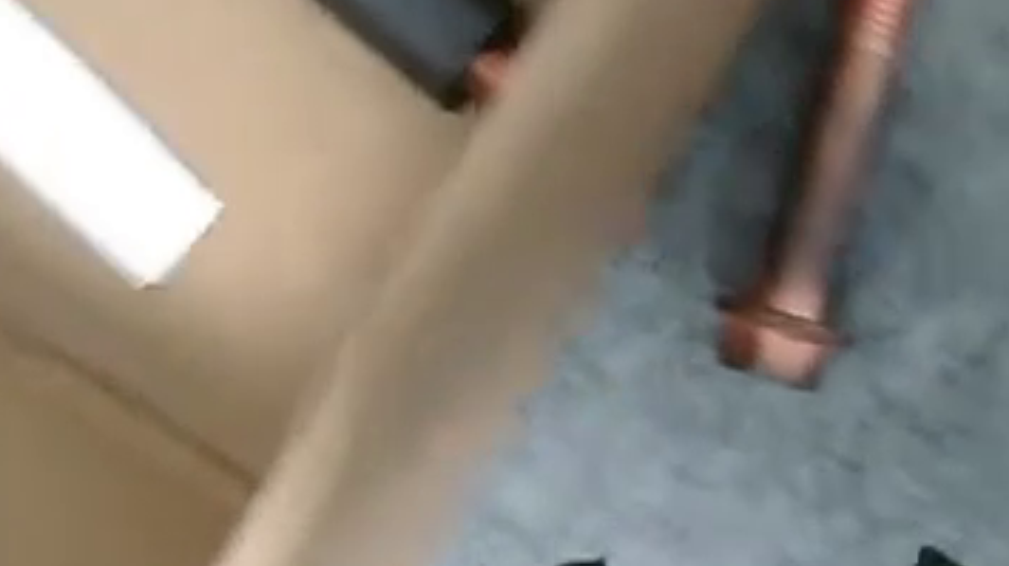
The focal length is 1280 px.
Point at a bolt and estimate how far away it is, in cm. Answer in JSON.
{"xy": [834, 126], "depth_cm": 17.0}
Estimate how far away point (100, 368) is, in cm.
20.0
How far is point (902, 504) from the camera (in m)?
0.184
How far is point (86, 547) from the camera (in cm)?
16.3
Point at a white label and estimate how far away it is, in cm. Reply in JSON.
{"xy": [69, 132], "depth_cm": 19.6}
